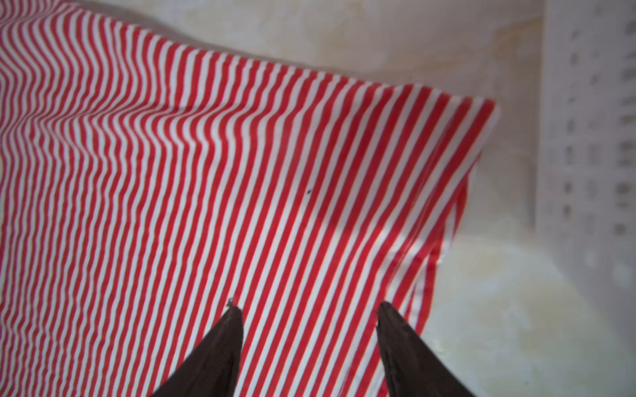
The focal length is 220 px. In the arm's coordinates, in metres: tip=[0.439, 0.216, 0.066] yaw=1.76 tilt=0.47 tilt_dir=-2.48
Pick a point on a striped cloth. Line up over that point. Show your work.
Striped cloth: pixel (204, 178)
Where the gripper would land: (330, 271)
Error right in the image: about -0.093 m
Error up in the image: about 0.057 m
Image right, in the arm's axes = (cos(yaw), sin(yaw)) = (cos(1.76), sin(1.76)) = (-0.188, 0.982)
Image up, in the arm's axes = (-sin(yaw), cos(yaw)) = (-0.982, -0.188)
Move = error right * image right + error up * image up = -0.093 * (-0.188, 0.982) + 0.057 * (-0.982, -0.188) = (-0.038, -0.102) m
New position = tip + move = (0.439, 0.216) + (-0.038, -0.102) = (0.401, 0.114) m
Distance to move = sqrt((-0.038)^2 + (-0.102)^2) = 0.109 m
Already lined up (within 0.02 m)? 0.109 >= 0.02, so no
